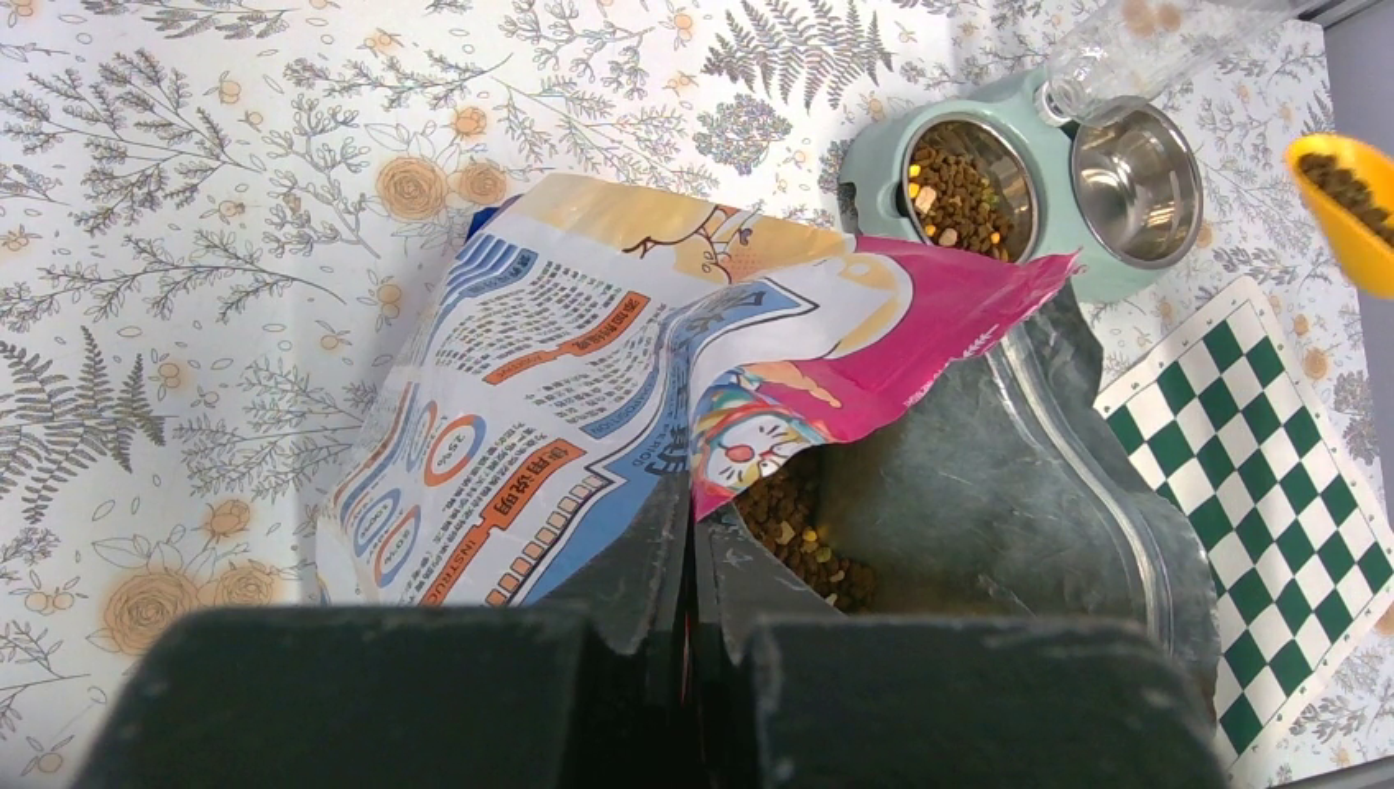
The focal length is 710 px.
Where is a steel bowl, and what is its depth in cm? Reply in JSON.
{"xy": [1135, 168], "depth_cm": 55.9}
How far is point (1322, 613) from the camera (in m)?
0.622
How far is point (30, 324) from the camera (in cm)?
35.4
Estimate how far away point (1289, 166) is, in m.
0.395
